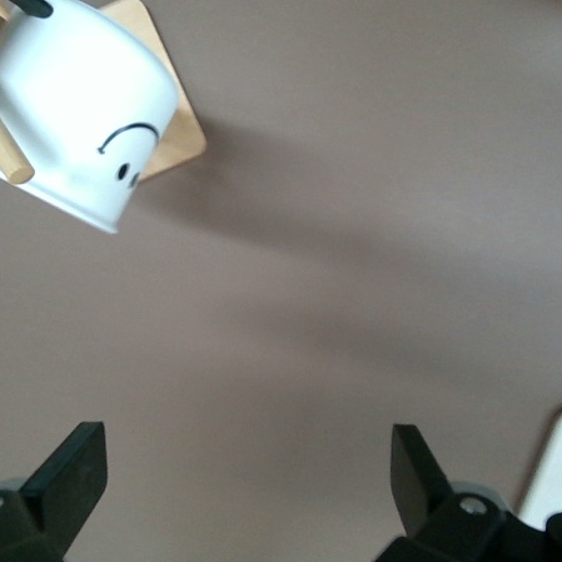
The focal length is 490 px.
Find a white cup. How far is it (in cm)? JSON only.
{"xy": [84, 98], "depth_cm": 21.0}
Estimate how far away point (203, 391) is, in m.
0.549
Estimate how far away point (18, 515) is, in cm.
10.2
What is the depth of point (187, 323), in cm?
53.3
